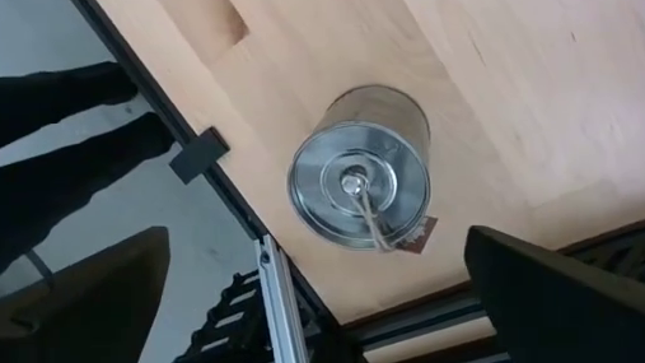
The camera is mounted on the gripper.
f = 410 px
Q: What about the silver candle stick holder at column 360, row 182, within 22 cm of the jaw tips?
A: yes
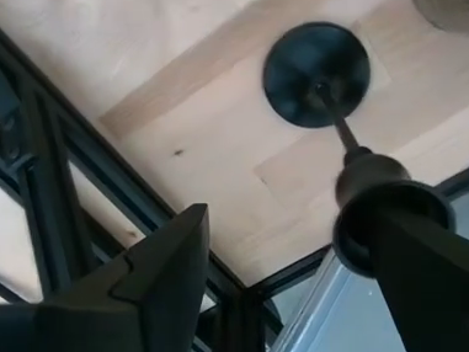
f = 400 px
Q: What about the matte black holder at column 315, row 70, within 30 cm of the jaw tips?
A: yes
